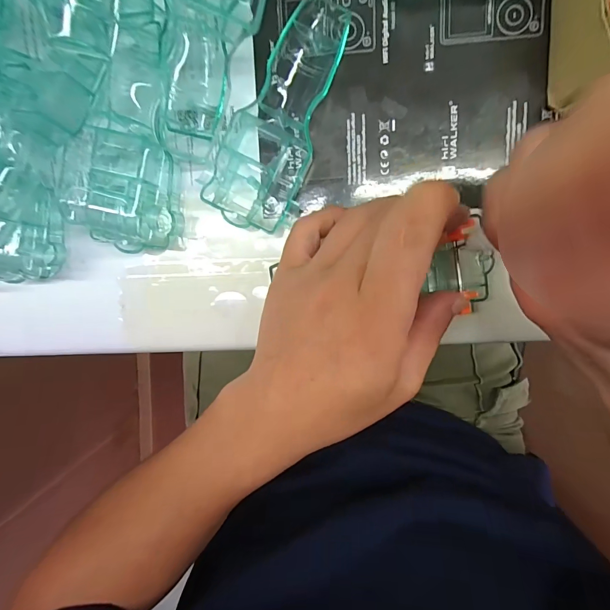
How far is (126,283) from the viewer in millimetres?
222

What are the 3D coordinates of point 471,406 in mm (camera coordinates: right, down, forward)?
(156, 95, 318)

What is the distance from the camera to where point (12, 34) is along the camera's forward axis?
0.178 m

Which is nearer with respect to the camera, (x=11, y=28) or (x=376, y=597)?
(x=11, y=28)

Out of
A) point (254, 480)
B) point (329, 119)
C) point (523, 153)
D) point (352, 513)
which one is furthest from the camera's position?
point (352, 513)

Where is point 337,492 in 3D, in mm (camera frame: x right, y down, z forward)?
(23, 131, 237)

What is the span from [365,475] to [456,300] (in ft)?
0.501

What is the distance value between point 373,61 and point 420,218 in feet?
0.414

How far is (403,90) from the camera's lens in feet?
0.645

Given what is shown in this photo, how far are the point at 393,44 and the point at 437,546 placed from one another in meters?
0.312

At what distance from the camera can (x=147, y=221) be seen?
0.194 metres

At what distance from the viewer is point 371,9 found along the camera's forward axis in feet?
0.628

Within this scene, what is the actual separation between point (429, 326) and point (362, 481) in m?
0.141

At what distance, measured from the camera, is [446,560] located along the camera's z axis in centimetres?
21.9

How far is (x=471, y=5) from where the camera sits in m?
0.188

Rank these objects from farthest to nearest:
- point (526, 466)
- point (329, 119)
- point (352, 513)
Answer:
1. point (526, 466)
2. point (352, 513)
3. point (329, 119)

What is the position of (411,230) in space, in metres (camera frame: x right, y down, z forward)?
(0.041, -0.029, 0.130)

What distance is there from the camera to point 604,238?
0.112 meters

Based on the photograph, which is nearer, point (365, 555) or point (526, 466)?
point (365, 555)

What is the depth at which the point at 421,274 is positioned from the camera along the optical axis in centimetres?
13.4

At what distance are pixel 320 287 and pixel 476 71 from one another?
159 mm

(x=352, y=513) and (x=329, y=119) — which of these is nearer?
(x=329, y=119)

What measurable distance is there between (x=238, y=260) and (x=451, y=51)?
0.172 metres
